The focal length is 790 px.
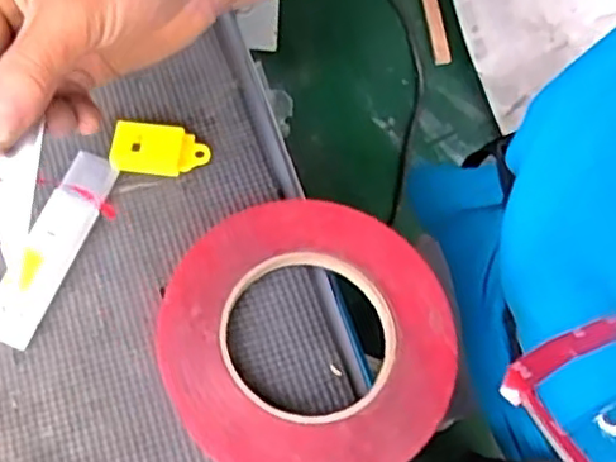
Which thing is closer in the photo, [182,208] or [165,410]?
[165,410]

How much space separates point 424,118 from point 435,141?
51mm

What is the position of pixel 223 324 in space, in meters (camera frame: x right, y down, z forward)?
(-0.041, 0.044, 0.374)

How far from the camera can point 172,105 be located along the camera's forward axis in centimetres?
42.8

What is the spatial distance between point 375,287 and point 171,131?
0.435ft

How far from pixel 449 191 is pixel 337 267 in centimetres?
19.4

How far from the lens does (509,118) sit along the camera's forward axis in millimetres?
1534

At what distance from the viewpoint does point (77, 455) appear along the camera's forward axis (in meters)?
0.35

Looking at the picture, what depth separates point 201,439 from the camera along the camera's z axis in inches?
14.09

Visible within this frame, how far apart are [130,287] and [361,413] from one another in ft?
0.41

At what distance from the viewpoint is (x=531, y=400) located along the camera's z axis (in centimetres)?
27.5

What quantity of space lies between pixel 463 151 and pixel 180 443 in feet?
4.20

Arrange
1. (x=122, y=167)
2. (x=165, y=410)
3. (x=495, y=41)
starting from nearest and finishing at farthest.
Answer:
(x=165, y=410) → (x=122, y=167) → (x=495, y=41)

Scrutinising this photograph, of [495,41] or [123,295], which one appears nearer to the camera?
[123,295]

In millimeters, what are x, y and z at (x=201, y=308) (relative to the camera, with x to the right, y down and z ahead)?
(-51, 37, 376)

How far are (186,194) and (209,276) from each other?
0.170ft

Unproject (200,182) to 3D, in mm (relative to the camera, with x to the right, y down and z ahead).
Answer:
(-57, -25, 412)

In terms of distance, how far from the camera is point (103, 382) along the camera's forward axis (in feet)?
1.21

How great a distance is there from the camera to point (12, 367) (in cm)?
36.9

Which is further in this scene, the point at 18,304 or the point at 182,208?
the point at 182,208

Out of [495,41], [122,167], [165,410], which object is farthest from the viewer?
[495,41]

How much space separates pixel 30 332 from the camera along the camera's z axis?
14.72 inches

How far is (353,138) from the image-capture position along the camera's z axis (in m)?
1.57
